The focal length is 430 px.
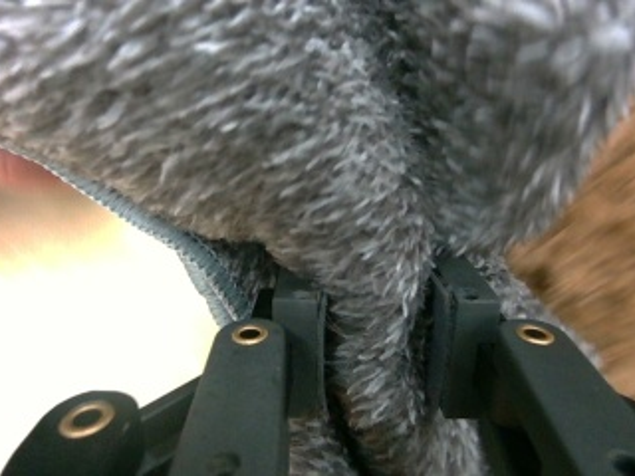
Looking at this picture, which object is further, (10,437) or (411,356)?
(10,437)

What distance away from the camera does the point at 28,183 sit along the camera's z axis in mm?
195

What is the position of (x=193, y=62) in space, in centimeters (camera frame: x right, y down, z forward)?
(-1.7, -2.5, 6.1)

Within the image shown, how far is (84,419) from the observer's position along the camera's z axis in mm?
57

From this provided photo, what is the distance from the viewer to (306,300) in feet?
0.241

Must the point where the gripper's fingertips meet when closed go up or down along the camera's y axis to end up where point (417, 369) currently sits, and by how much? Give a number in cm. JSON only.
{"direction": "down", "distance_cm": 1.9}

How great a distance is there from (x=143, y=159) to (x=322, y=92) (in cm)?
3.0

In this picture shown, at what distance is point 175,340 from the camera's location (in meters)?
0.175

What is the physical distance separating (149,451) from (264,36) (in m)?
0.061

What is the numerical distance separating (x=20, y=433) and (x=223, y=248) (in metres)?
0.129

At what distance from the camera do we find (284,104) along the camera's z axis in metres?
0.066

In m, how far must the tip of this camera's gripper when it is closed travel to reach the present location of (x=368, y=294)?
0.035

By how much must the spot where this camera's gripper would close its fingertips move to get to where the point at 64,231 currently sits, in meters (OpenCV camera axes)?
(-0.121, -0.009, 0.077)

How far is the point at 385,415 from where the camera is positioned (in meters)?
0.080

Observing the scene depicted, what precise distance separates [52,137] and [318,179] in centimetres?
4.1

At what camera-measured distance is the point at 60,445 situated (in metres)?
0.052

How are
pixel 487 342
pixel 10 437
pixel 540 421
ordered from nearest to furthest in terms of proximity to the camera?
pixel 540 421
pixel 487 342
pixel 10 437

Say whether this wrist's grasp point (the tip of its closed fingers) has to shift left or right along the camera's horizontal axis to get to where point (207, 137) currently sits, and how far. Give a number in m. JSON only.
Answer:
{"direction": "left", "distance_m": 0.029}

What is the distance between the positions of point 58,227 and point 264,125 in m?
0.162

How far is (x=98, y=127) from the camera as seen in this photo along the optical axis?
64mm

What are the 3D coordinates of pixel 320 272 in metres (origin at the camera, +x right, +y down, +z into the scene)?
(0.001, 0.006, 0.078)

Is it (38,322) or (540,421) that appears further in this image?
(38,322)

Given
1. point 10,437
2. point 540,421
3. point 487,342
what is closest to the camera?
point 540,421

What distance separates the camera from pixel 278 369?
0.201 ft

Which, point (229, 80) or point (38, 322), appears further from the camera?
point (38, 322)

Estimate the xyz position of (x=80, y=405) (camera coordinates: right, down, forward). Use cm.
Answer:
(-3.2, 2.3, 5.9)
